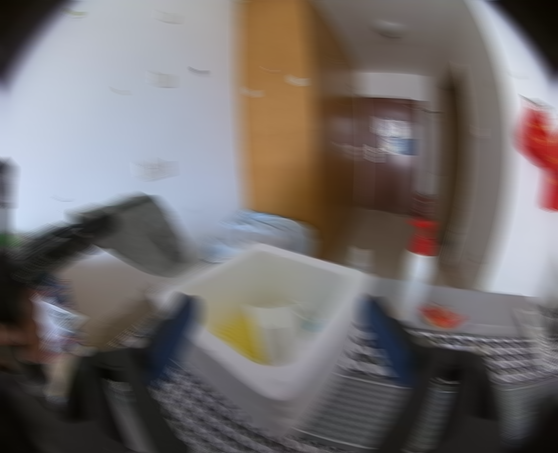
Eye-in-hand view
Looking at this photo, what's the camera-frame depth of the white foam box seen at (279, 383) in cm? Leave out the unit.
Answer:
11.3
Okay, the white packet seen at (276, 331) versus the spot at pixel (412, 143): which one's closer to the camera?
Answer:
white packet seen at (276, 331)
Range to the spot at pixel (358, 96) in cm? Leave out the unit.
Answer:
262.2
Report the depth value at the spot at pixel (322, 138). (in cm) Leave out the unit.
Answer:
135.7
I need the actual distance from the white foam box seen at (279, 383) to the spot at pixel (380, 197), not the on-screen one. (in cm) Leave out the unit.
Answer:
380.9
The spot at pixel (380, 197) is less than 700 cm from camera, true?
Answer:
Yes
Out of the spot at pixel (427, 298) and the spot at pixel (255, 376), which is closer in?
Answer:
spot at pixel (255, 376)
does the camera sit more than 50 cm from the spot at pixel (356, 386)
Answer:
No
